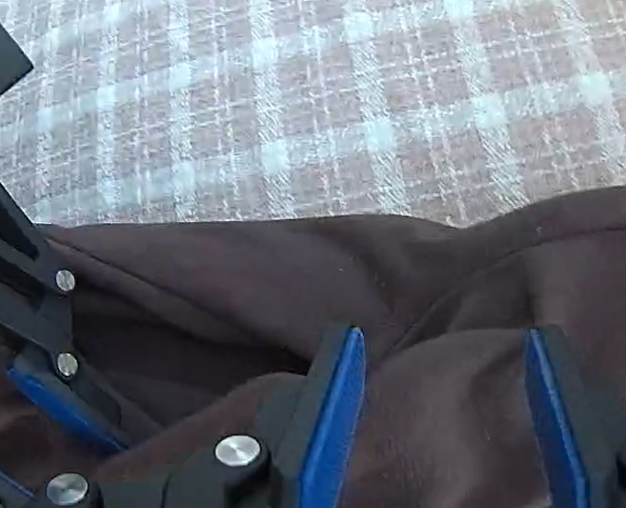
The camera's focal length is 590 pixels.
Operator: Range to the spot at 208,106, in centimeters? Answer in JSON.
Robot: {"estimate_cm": 23.9}
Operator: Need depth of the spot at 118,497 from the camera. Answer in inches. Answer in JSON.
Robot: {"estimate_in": 3.0}
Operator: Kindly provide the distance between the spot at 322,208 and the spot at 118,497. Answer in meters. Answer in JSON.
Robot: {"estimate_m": 0.151}
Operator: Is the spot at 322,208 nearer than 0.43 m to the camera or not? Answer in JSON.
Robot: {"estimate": true}
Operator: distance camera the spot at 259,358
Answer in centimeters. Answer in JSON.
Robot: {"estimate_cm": 17.6}
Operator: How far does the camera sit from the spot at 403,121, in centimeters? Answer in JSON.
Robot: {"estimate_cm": 21.1}
